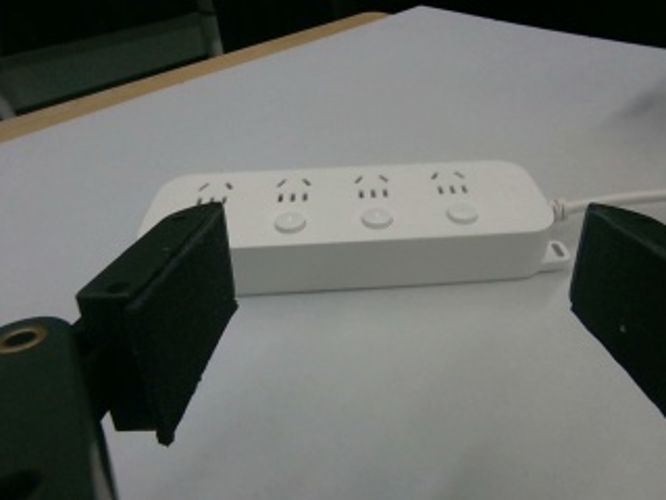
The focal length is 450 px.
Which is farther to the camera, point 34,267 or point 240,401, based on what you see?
point 34,267

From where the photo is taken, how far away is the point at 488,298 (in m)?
0.21

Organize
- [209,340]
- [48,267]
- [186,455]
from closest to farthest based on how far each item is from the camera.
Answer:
[209,340] → [186,455] → [48,267]

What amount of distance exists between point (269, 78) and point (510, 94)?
24.2 cm

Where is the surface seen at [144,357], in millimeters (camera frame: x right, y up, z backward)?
(-29, -17, -73)

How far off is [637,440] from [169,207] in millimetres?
229

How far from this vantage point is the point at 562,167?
0.988 feet

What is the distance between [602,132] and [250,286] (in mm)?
298

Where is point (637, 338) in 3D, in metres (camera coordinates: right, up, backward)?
(0.057, -0.017, -0.080)

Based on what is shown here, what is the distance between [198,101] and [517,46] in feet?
1.21

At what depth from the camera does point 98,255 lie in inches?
10.24

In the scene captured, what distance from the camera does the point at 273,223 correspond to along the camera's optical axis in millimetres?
220

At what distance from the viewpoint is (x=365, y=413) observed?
0.17 metres

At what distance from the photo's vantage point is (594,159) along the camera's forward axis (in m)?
0.31

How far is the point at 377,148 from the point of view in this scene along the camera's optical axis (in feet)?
1.10

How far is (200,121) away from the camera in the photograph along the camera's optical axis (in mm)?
394

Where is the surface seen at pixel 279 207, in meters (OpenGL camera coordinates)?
(-0.026, 0.022, -0.231)

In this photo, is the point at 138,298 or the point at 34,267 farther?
the point at 34,267

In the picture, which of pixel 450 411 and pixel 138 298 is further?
pixel 450 411

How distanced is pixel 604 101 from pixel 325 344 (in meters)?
0.35

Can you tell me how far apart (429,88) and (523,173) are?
22.0 cm

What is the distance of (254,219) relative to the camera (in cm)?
22.4

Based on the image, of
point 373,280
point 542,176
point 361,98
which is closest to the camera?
point 373,280
